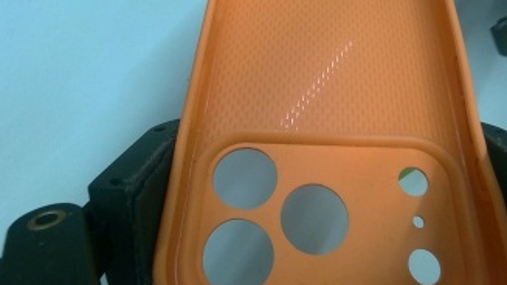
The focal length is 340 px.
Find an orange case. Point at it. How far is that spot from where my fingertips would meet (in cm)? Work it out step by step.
Where the fingertips would meet: pixel (321, 138), depth ≈ 11.4 cm
Orange case: pixel (331, 81), depth ≈ 9.5 cm
Forward = object depth - fingertip depth = 9.5 - 11.4 = -1.9 cm
Right of the fingertips ≈ 0.1 cm
Down from the fingertips ≈ -1.7 cm
Total distance = √(forward² + right² + down²) = √((-1.9)² + 0.1² + (-1.7)²) = 2.6 cm
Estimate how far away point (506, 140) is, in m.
0.077
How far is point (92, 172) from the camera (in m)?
0.159
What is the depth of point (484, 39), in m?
0.208
